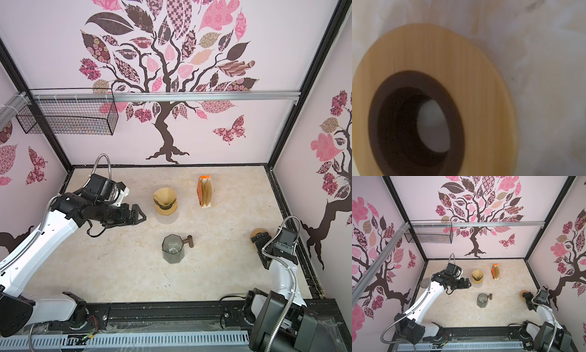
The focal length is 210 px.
Q: Please estimate how far the spot at column 369, row 5 lies from the spot at column 523, row 108. Give it in centimetres. Answer in JSON.
A: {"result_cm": 12}
Q: From the camera, how far is the spot at column 499, row 53? Give it in centimetres. Answer in JSON.
A: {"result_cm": 11}
Q: Camera distance of the spot at column 534, row 39? Give it in centimetres. Answer in JSON.
A: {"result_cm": 10}
Q: What's the distance to the spot at column 563, row 175 from the camera position? Give it in centimetres. Answer in JSON.
A: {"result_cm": 10}
Q: What depth would a depth sensor at the camera report for the spot at column 523, row 108? Give it in centimetres. Answer in JSON.
A: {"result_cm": 11}
Q: Depth of the spot at column 356, row 11 from the viewer? Give it in centimetres. Answer in JSON.
A: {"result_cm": 15}
